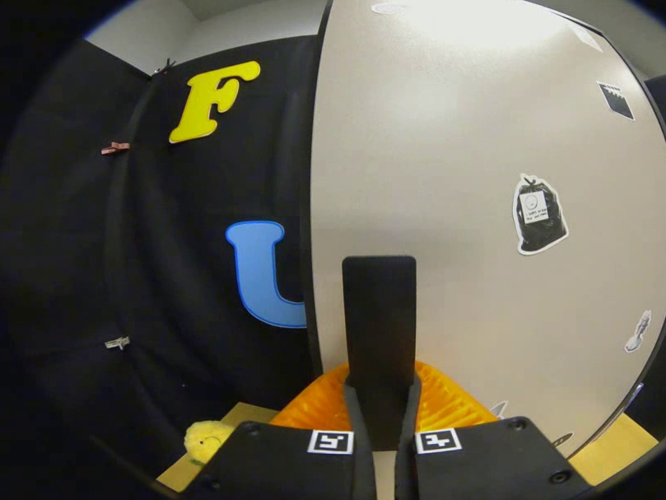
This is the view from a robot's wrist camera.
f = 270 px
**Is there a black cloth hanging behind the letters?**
Yes, there is.

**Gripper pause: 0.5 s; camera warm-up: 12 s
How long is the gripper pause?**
The gripper pause is 0.5 s.

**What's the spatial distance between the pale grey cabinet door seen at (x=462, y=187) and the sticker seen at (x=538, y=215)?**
around 6.5 cm

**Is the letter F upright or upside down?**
The letter F is upright, with a slight tilt.

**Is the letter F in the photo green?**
No, the letter F is yellow.

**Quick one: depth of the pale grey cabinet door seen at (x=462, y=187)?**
around 16.6 cm

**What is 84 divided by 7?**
84 divided by 7 is 12.

